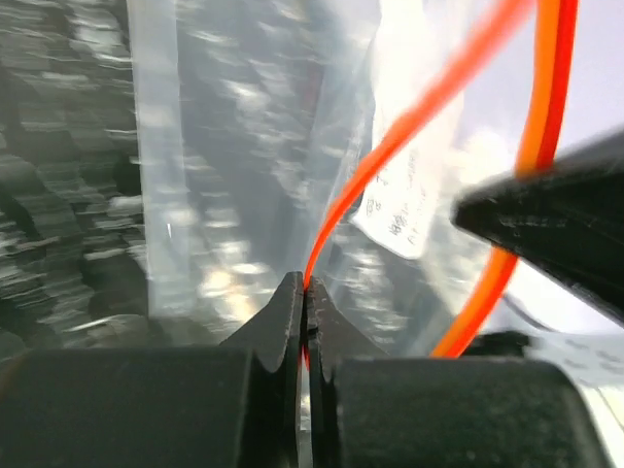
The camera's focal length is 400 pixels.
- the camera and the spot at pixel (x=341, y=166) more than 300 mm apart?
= yes
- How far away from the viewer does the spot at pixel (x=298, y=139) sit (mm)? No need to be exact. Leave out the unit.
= 509
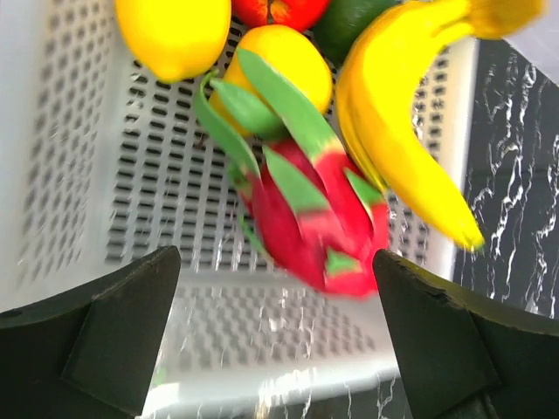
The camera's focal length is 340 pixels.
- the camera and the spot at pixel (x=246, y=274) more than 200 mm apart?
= yes
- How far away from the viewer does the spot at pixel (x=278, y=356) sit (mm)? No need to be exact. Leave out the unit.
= 194
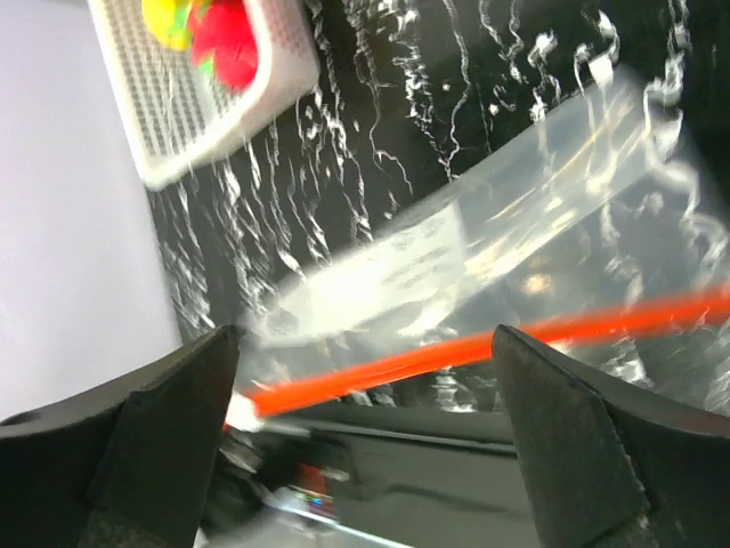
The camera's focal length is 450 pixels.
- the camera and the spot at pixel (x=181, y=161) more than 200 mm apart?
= yes
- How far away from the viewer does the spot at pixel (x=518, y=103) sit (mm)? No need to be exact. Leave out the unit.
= 343
